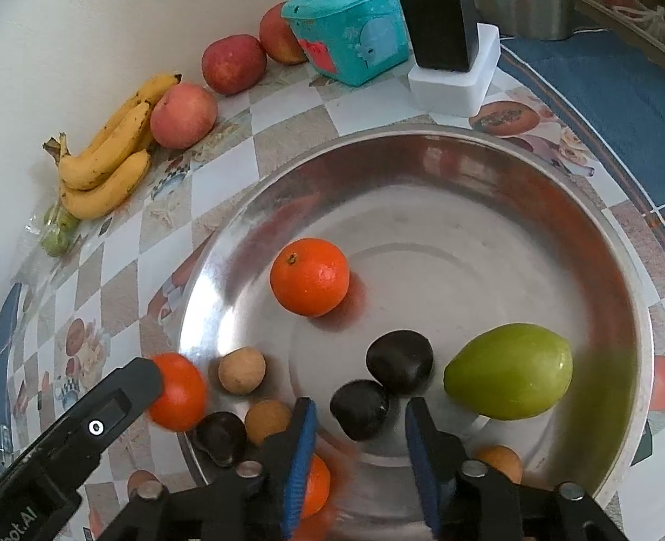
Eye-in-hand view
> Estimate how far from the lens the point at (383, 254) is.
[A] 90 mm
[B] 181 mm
B
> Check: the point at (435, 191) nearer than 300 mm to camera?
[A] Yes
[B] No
A
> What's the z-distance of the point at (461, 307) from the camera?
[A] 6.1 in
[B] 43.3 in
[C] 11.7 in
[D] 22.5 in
A
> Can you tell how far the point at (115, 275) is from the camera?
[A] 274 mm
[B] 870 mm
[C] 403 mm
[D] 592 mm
A
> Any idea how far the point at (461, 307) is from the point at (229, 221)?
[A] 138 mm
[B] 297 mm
A
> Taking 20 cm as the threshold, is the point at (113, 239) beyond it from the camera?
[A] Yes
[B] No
A
